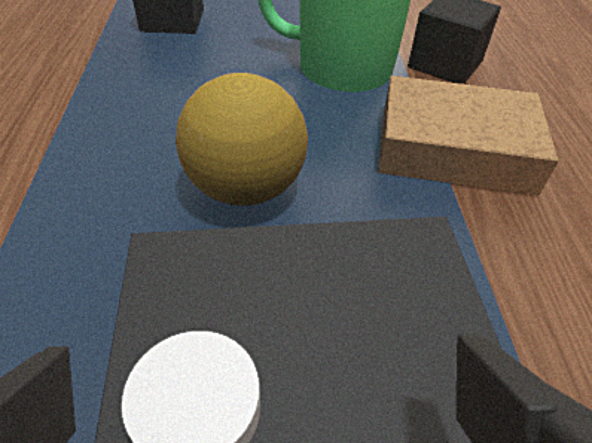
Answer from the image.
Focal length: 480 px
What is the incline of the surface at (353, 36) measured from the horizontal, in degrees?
89 degrees

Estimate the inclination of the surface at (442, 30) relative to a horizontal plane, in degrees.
90 degrees

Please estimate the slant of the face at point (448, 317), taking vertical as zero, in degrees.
90 degrees

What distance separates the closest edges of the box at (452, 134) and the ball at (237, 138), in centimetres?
4.5 cm

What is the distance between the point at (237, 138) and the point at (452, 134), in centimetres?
12.5 cm

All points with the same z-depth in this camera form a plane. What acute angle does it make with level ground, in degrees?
42 degrees

